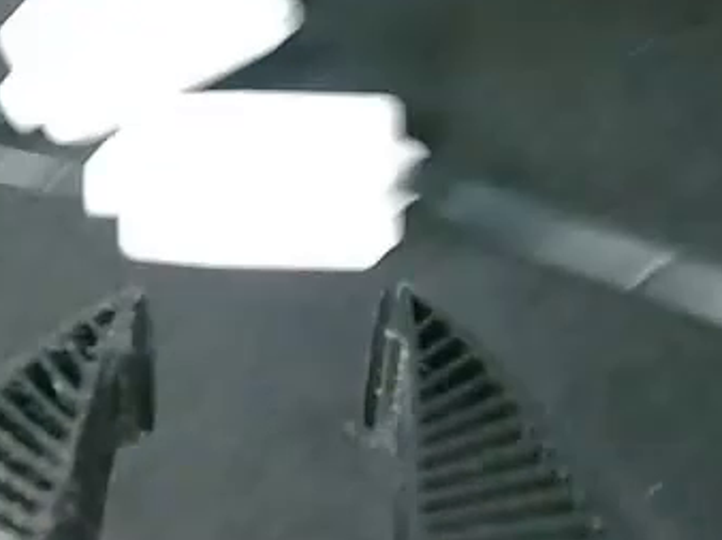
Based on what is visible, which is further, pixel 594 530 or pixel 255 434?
pixel 255 434

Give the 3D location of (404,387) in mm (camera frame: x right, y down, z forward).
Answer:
(5, 13, 113)

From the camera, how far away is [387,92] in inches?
7.42

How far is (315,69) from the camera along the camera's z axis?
0.619ft

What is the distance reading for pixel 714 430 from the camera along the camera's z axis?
19.5 centimetres

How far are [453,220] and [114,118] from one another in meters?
0.069

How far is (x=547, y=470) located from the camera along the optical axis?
0.100 metres

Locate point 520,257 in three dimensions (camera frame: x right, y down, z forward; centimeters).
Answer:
(3.0, -0.3, 19.2)

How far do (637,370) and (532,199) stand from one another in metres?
0.037

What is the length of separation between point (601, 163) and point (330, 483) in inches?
3.26

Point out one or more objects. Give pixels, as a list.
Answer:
- white block (244,178)

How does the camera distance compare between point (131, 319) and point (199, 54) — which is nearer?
point (131, 319)

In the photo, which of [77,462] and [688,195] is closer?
[77,462]

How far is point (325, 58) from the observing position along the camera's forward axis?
18.8 cm

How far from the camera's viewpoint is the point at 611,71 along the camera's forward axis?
185mm

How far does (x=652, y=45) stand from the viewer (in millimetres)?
183

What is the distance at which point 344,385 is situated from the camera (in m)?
0.199
